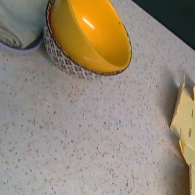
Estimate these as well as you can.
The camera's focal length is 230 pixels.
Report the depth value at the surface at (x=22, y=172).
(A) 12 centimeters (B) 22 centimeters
(B) 22 centimeters
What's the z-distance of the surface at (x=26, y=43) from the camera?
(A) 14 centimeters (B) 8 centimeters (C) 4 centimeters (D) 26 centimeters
(D) 26 centimeters
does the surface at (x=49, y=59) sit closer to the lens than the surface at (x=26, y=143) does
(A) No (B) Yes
(A) No
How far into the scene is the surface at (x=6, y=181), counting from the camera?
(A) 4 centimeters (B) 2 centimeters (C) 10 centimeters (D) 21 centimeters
(D) 21 centimeters
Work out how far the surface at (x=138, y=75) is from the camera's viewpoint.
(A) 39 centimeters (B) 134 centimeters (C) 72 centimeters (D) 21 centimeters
(A) 39 centimeters
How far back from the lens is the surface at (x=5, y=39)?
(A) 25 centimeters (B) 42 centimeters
(A) 25 centimeters
